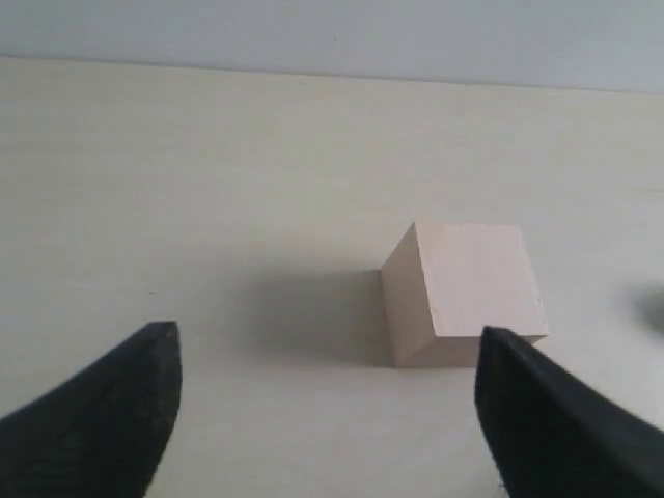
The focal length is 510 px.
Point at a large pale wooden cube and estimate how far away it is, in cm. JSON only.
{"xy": [464, 294], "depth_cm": 32.3}
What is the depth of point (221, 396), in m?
0.334
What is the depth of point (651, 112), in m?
0.591
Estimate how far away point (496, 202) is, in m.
0.472
